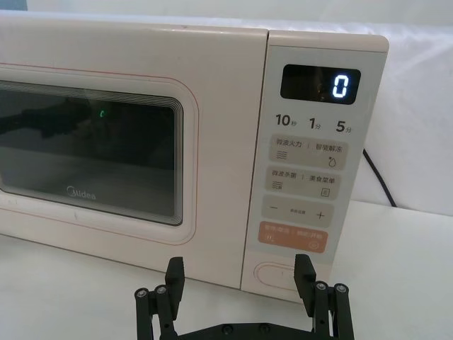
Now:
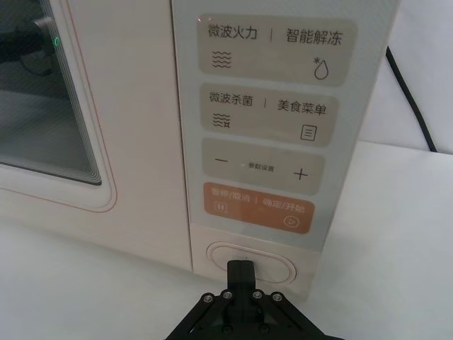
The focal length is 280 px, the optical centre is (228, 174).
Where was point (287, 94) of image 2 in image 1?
[314, 173]
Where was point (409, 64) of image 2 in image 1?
[371, 144]
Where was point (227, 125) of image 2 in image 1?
[280, 188]
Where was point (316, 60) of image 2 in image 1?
[330, 158]
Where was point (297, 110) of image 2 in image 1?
[319, 180]
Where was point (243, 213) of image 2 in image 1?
[283, 241]
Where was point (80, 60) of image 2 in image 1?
[194, 149]
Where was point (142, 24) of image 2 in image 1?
[240, 135]
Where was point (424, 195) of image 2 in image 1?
[391, 238]
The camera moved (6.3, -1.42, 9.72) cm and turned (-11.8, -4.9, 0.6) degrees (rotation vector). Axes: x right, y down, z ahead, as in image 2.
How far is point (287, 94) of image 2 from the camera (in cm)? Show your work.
Match in image 1: (314, 173)
Lens distortion: small
Without the rotation = (314, 173) rotated by (11.8, 4.9, -0.6) degrees = (343, 112)
Shift in x = 343 - 287 = 56 px
Pixels from centre = 343 - 228 = 115 px
Depth = (focal length * move right - pixels from centre * move ahead) / shift = (280 * 6.3 - 115 * 9.72) / 56 = (1764 - 1117.8) / 56 = 646.2 / 56 = 11.5 cm
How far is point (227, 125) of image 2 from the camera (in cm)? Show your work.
Match in image 1: (280, 188)
Lens distortion: small
Without the rotation = (280, 188) rotated by (11.8, 4.9, -0.6) degrees = (306, 129)
Shift in x = 306 - 227 = 79 px
Pixels from centre = 306 - 228 = 78 px
Depth = (focal length * move right - pixels from centre * move ahead) / shift = (280 * 6.3 - 78 * 9.72) / 79 = (1764 - 758.16) / 79 = 1005.84 / 79 = 12.7 cm
